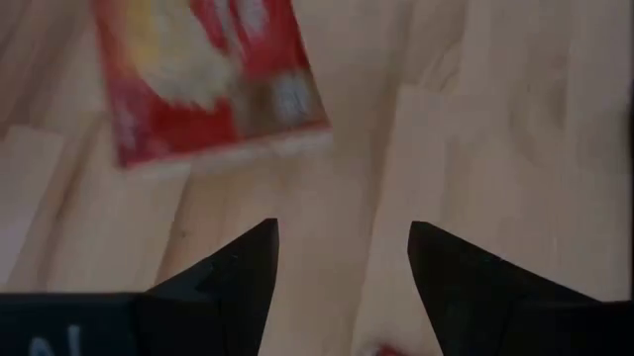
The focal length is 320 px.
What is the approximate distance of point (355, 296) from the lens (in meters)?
0.22

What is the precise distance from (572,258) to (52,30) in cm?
43.7

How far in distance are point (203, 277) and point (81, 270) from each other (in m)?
0.20

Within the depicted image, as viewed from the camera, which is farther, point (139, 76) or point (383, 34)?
point (383, 34)

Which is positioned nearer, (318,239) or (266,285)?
(266,285)

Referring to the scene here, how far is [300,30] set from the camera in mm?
262

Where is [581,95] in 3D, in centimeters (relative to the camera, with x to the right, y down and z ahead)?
(22.5, -7.3, 27.1)

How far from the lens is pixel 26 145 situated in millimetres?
226

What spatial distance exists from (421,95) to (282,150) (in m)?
0.12

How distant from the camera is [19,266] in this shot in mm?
209

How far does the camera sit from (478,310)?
69 mm

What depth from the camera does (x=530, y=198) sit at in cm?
24.9

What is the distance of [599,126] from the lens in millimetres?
266

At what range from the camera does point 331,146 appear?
0.24 meters

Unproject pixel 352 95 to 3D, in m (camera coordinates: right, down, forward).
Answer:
(0.026, -0.068, 0.254)

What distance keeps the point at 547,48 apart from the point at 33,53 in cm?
41.9

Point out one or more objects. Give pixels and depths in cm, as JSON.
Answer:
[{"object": "bag", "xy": [209, 73], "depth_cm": 23.0}]

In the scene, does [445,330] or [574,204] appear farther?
[574,204]
